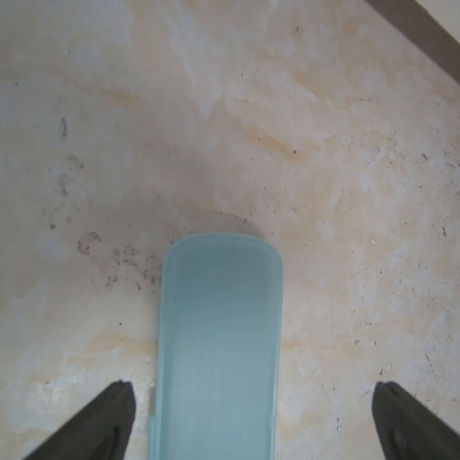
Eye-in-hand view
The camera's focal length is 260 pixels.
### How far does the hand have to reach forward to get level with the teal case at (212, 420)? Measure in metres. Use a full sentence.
The axial distance from the jaws to the teal case at (212, 420) is 0.04 metres.

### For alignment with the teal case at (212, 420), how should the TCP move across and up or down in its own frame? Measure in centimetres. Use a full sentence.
To line the gripper up with the teal case at (212, 420) in its own frame, it should move 2 centimetres left and 8 centimetres down.

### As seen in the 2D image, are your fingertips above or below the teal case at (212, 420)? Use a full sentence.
In the 2D image, the fingertips are above the teal case at (212, 420).

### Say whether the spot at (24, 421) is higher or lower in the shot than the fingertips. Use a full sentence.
In the shot, the spot at (24, 421) appears lower than the fingertips.

